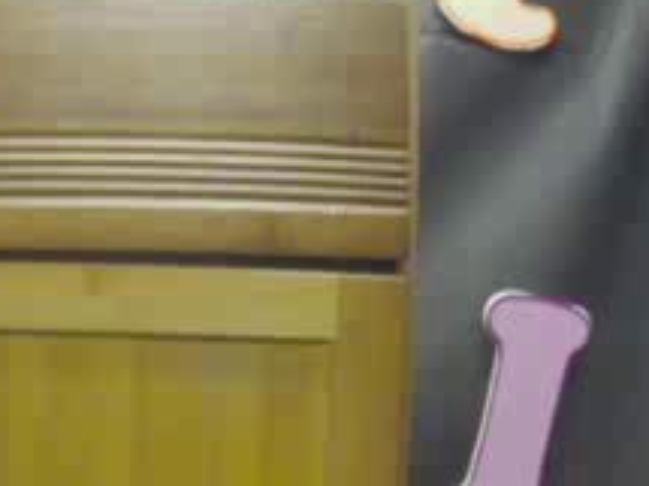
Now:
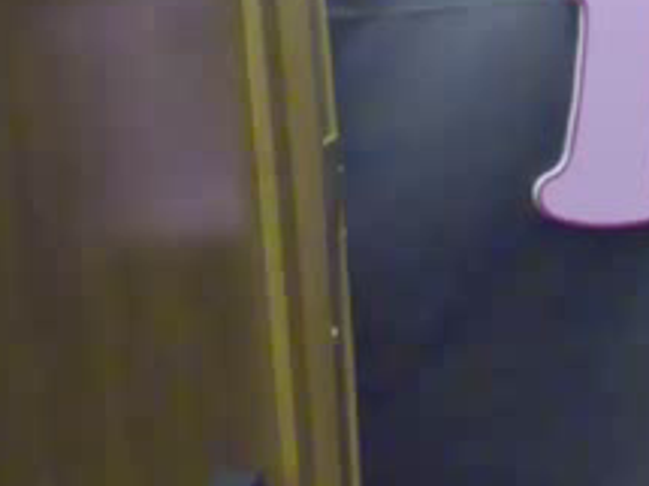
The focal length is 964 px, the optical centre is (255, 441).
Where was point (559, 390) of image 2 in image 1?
out of view
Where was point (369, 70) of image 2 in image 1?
hidden
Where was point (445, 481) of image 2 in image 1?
out of view
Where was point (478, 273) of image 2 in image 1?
out of view
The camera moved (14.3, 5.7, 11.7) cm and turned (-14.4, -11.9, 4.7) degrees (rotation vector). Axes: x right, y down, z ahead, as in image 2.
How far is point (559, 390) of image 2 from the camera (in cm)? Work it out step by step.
In image 1: out of view, so can't triangulate
Estimated depth ≈ 92.1 cm
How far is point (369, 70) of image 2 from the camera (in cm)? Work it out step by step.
In image 1: hidden, so can't triangulate
Estimated depth ≈ 82.3 cm
